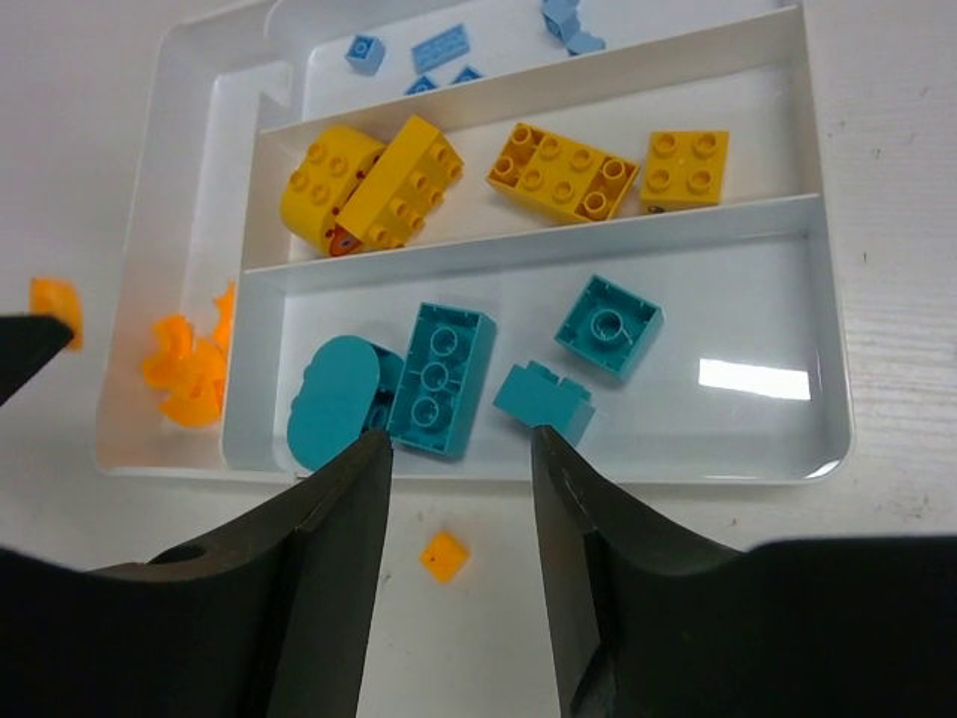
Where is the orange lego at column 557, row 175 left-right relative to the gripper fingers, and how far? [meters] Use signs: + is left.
-0.039
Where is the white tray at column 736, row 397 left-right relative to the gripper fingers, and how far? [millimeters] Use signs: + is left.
-107
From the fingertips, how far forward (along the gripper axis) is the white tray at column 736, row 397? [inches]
2.3
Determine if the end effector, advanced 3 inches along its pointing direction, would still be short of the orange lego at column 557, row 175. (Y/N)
Y
